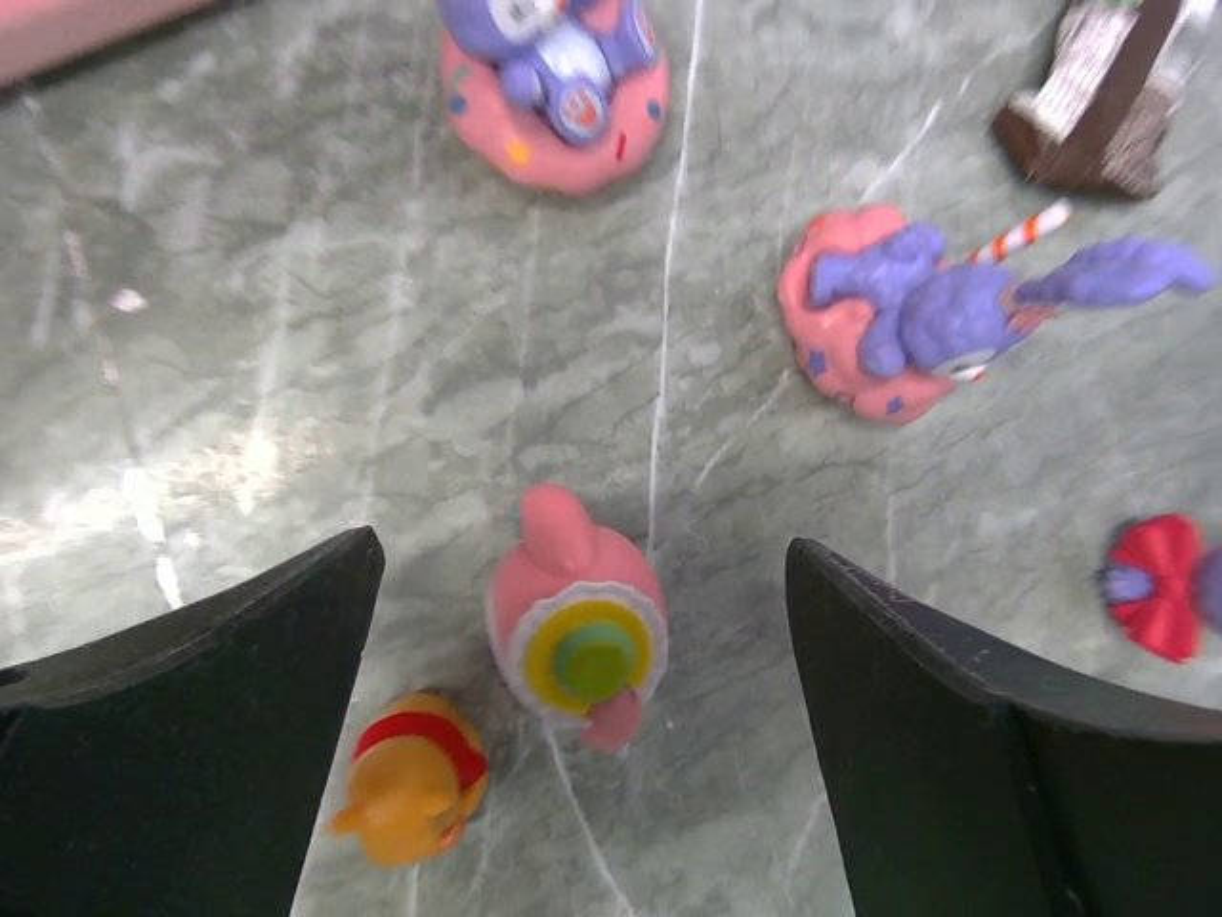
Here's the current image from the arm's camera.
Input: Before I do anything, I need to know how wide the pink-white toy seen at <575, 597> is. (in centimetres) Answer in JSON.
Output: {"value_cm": 4.0}
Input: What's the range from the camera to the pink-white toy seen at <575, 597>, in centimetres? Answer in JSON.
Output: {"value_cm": 14.7}
